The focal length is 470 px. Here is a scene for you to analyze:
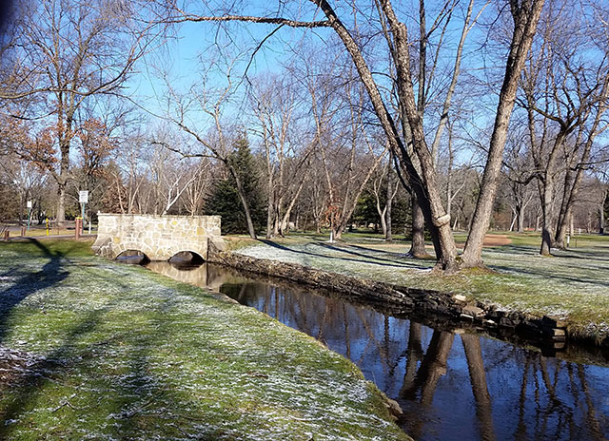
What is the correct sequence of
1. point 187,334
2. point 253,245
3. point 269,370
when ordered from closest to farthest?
point 269,370, point 187,334, point 253,245

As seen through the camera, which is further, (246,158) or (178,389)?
(246,158)

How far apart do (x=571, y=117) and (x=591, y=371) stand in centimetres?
1236

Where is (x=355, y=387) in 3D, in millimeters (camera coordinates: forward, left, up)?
(4957, -536, -1759)

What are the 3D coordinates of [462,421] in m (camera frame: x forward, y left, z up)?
(5.02, -1.69, -2.15)

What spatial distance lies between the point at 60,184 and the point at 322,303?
23359mm

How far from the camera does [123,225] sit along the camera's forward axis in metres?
20.3

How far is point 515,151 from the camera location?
20828mm

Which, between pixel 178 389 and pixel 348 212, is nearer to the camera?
pixel 178 389

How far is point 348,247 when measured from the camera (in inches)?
877

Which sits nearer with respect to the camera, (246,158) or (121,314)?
(121,314)

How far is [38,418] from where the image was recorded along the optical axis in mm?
3418

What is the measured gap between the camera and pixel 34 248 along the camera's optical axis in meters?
18.1

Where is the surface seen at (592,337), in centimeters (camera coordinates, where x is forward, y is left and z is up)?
(775, -474, -194)

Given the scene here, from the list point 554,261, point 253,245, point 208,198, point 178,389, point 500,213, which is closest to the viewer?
point 178,389

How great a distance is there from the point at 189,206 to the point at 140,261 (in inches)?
842

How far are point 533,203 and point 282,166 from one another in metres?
52.1

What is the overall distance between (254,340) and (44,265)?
981 cm

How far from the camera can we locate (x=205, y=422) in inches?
142

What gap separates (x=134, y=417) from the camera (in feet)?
11.8

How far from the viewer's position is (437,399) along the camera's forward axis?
5.64 metres

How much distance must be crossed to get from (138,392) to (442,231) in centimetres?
884

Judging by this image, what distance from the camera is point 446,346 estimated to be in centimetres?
810
